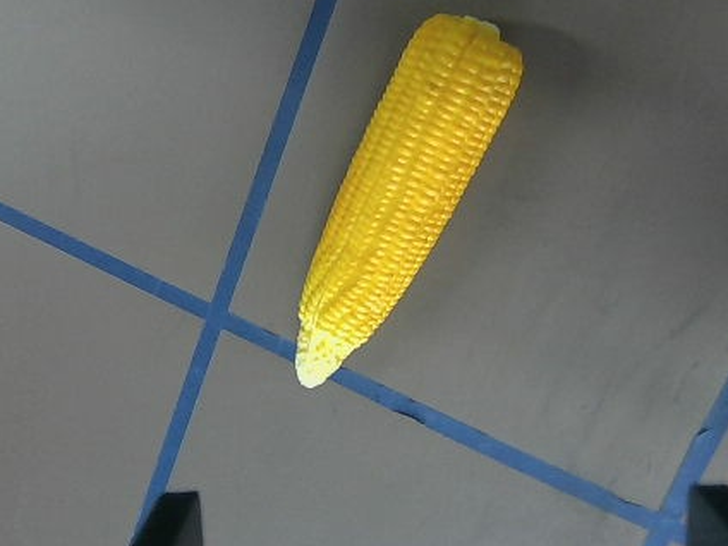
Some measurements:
The distance from the camera to the spot at pixel (479, 272) comes out to 37.4 cm.
From the camera's viewpoint, the closer of the spot at pixel (625, 90) and the spot at pixel (81, 203) is the spot at pixel (625, 90).
The distance from the spot at pixel (600, 464) to the spot at pixel (651, 328) is 7.0 cm.
The spot at pixel (600, 464) lies at roughly 37.8 cm from the camera.
In the real scene, the spot at pixel (263, 177) and the spot at pixel (81, 203) are separated by 10.3 cm, point to point.
